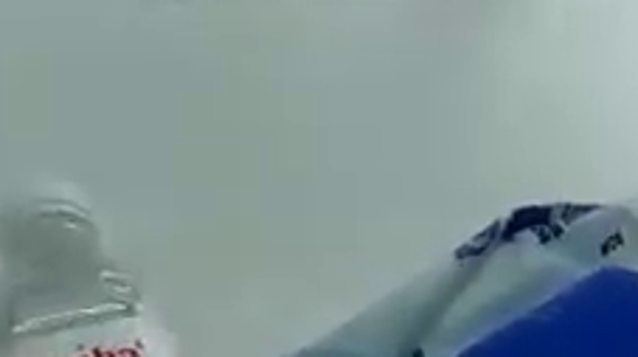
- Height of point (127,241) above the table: 0 cm
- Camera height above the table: 18 cm
